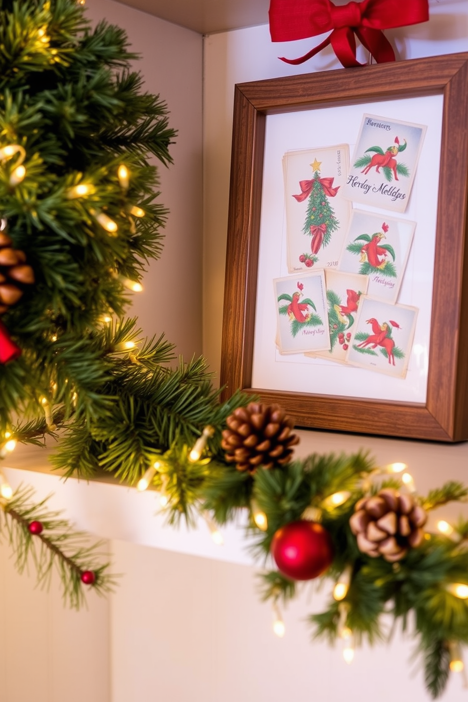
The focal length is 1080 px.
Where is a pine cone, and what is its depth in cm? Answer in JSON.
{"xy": [258, 437], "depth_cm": 79.2}
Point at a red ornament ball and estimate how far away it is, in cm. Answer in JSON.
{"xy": [302, 549], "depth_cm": 70.0}
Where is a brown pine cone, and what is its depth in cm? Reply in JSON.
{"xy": [388, 524], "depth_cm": 70.2}
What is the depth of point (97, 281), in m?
0.848
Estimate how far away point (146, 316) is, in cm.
114.6
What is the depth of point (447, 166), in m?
0.992
